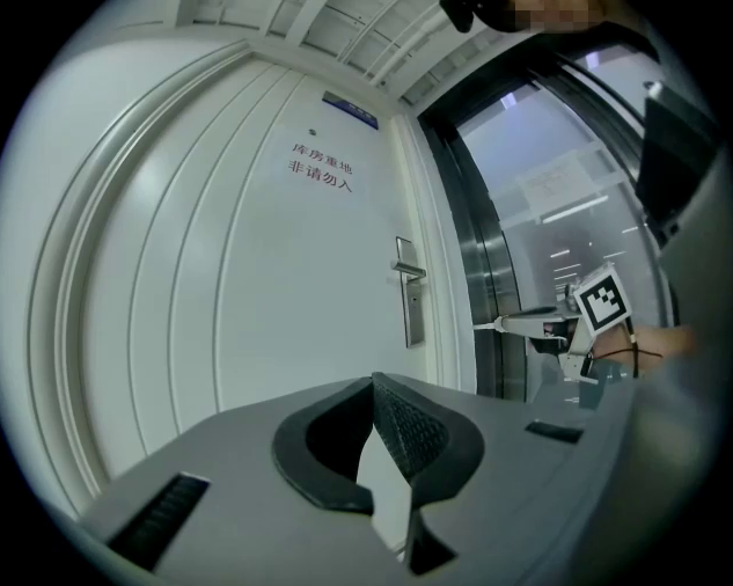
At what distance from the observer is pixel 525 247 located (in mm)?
608

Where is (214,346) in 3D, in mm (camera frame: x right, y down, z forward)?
(-249, 89, 227)

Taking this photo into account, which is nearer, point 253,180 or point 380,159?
point 253,180

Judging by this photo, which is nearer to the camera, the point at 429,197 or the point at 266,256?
the point at 266,256

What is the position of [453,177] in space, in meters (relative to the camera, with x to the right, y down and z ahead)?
(0.480, -0.641, 0.800)

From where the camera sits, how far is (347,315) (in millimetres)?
381

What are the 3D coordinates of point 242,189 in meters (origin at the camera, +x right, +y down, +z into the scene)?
(-0.264, -0.220, 0.293)

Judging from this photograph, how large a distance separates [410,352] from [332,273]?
0.301 meters

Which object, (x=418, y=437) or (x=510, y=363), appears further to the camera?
(x=510, y=363)

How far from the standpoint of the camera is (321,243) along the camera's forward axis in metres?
0.379

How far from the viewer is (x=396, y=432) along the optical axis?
78mm

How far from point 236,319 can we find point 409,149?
3.117 ft

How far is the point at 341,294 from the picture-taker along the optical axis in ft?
1.256

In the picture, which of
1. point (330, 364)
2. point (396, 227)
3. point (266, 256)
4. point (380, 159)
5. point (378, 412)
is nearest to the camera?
point (378, 412)

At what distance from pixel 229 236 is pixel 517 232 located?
1.045 meters

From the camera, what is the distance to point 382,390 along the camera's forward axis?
0.297 ft

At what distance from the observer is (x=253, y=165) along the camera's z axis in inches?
12.21

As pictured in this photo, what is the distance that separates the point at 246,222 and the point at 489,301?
848 mm

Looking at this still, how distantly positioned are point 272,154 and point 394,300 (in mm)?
505

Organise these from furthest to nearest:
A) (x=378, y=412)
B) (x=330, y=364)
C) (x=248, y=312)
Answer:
(x=330, y=364)
(x=248, y=312)
(x=378, y=412)

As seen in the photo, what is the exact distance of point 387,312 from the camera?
0.449 metres

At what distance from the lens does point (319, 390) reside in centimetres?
8.5

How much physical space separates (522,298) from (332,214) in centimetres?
82.8
